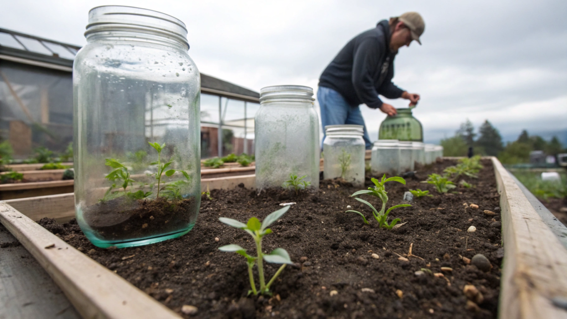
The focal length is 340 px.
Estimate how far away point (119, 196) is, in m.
0.343
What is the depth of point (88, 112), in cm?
33.6
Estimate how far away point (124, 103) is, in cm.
34.8
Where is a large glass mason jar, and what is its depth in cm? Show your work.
Pixel: (136, 128)
Edge pixels: (133, 7), (138, 244)
Size in pixels = sqrt((138 - 133)^2 + (244 - 7)^2) = 237 px
Real size ≈ 24.5 cm
Depth = focal length * real size / size in pixels = 340 * 24.5 / 237 = 35.1 cm
